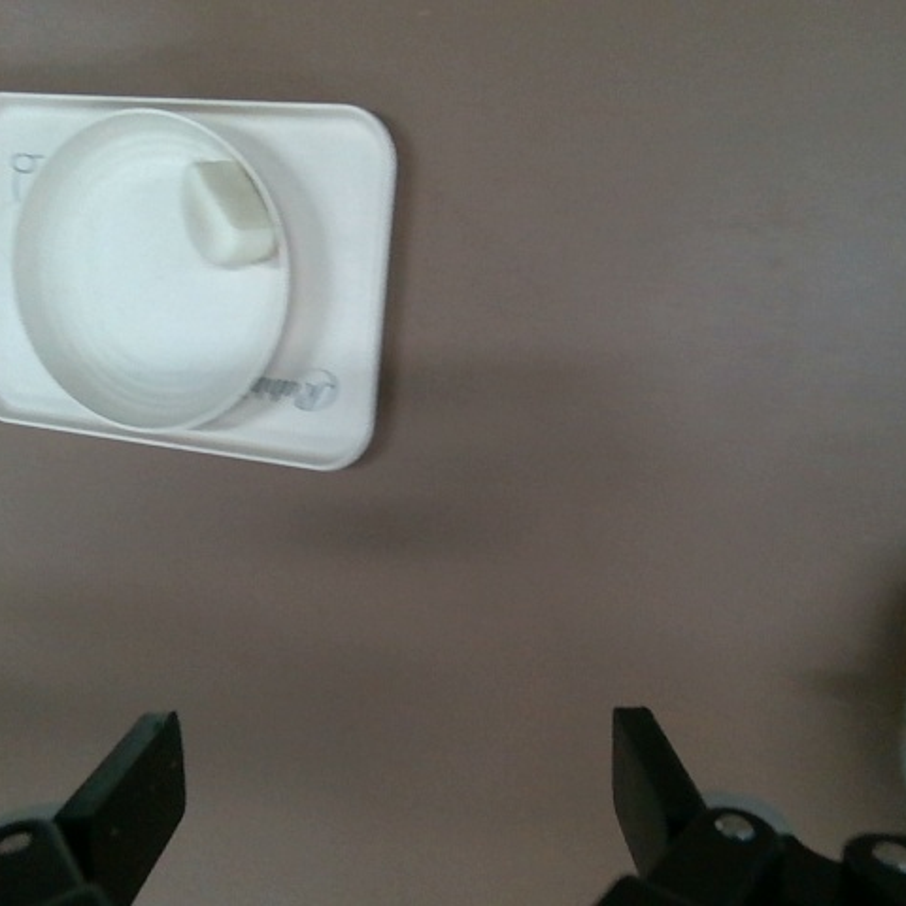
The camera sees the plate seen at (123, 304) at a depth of 49.0 cm.
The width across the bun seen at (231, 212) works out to 4.7 cm.
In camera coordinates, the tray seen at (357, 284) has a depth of 45.1 cm.
